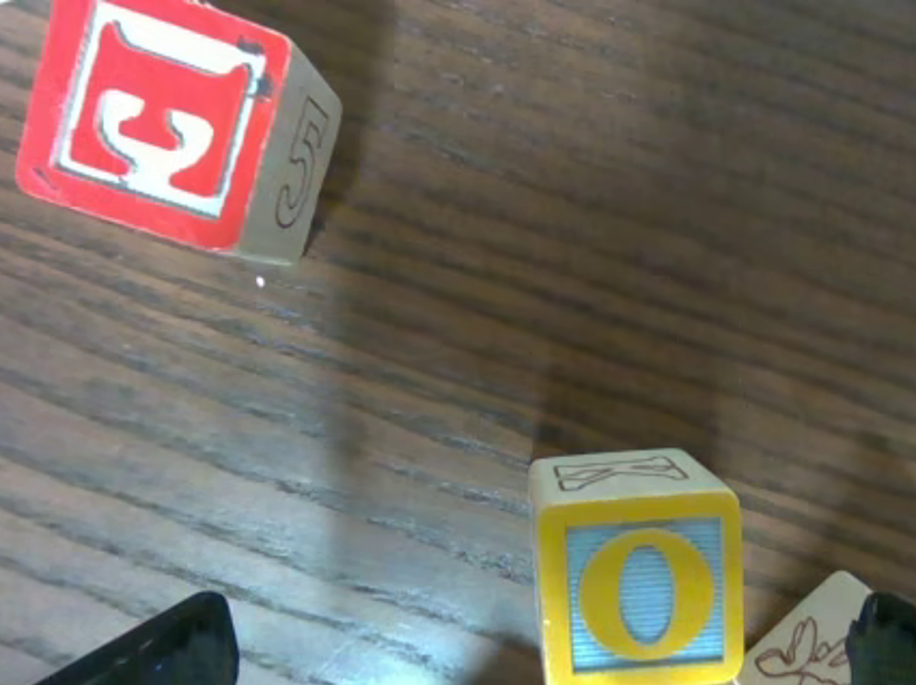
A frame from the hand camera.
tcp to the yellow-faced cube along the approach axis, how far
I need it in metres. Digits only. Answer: 0.010
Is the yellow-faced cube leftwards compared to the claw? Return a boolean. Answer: False
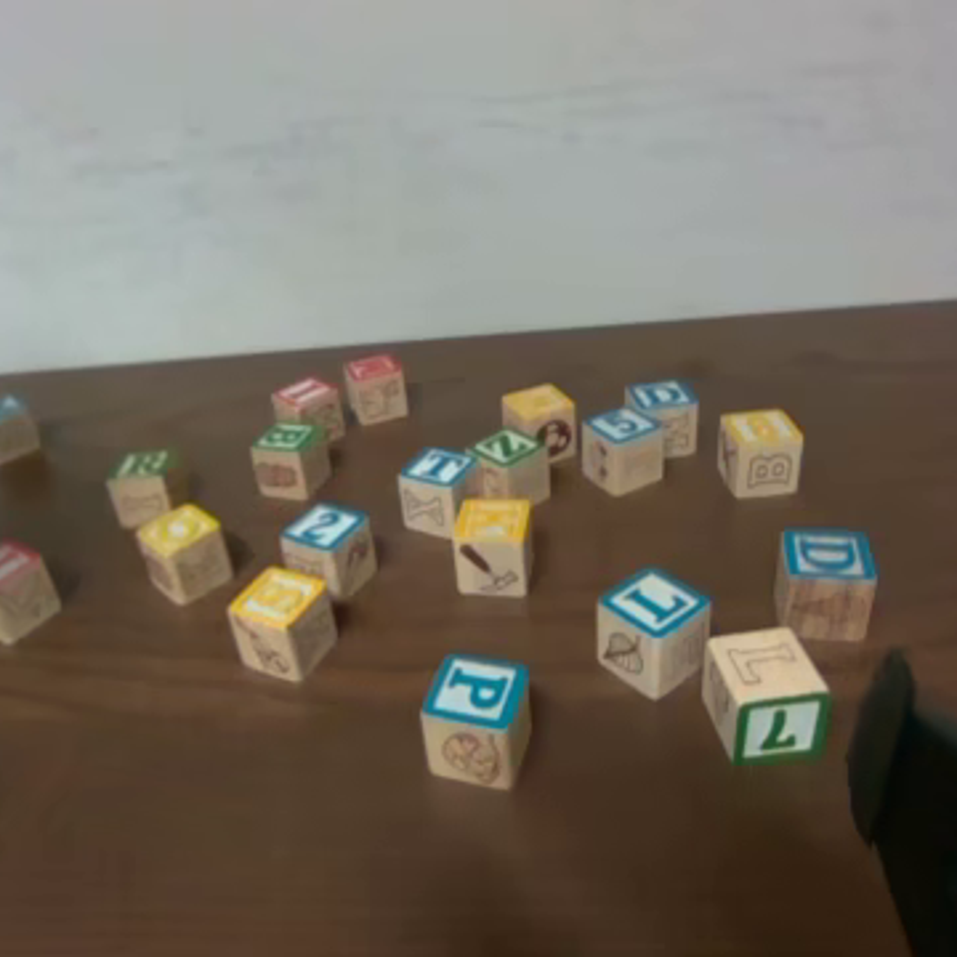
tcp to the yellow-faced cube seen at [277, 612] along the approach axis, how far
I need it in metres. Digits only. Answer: 0.211
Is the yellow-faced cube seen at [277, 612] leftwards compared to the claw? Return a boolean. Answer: True
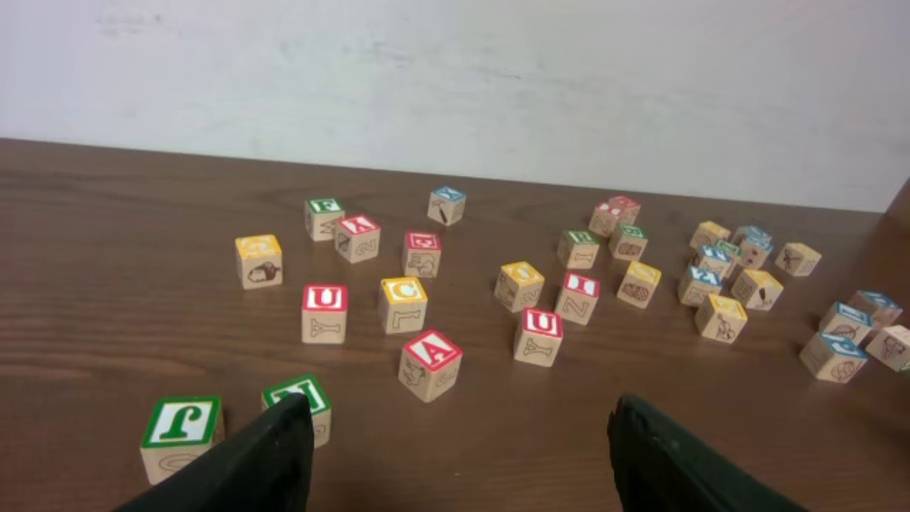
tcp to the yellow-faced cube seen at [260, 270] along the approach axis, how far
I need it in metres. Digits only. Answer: 0.247
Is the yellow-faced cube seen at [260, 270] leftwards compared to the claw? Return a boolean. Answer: True
